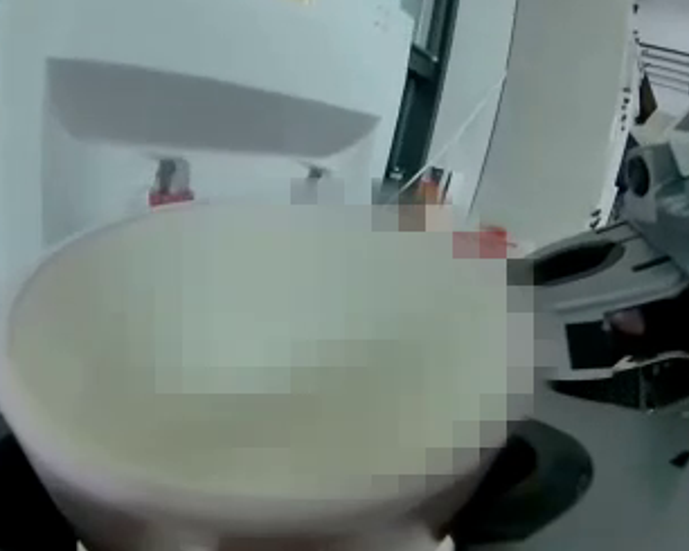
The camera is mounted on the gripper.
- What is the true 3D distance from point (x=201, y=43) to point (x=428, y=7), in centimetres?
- 146.4 centimetres
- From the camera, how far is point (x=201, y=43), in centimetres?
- 13.5 centimetres
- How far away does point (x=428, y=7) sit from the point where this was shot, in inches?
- 45.3 inches
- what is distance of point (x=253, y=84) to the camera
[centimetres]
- 16.8 centimetres
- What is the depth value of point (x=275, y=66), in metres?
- 0.171 metres
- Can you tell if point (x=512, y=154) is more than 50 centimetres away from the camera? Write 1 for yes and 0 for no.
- 1
